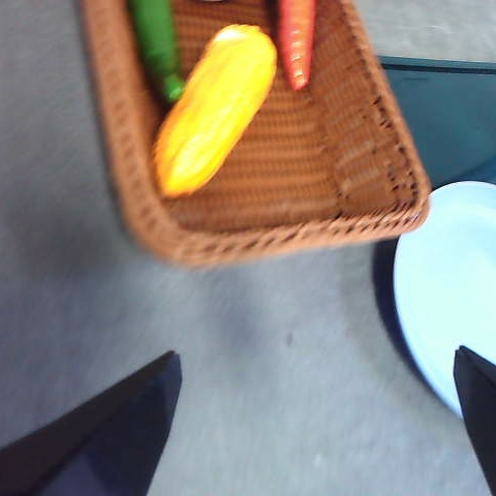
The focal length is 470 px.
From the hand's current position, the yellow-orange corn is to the left.
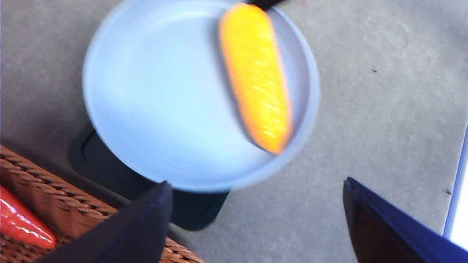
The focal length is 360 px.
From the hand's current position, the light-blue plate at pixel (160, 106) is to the left.
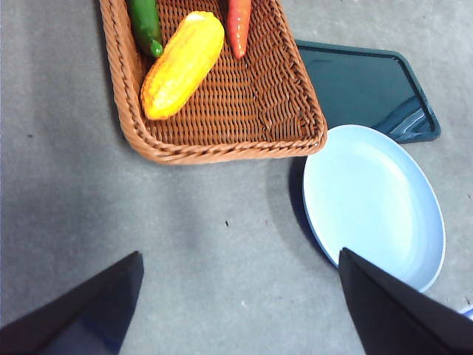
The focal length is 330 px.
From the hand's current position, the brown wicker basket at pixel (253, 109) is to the right.
